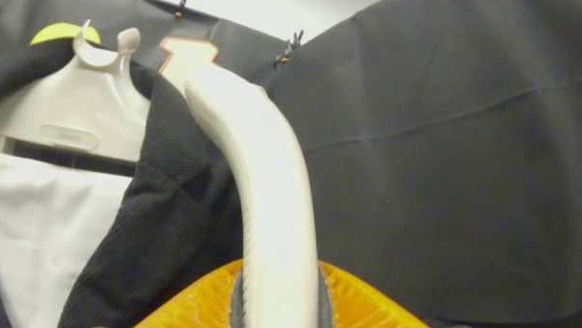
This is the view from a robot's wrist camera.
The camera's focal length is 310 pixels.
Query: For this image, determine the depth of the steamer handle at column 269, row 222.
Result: 115 mm.
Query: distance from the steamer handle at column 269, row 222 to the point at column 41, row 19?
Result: 878 mm.
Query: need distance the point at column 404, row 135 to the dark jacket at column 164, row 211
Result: 436 mm.
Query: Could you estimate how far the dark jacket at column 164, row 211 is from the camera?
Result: 191 mm.
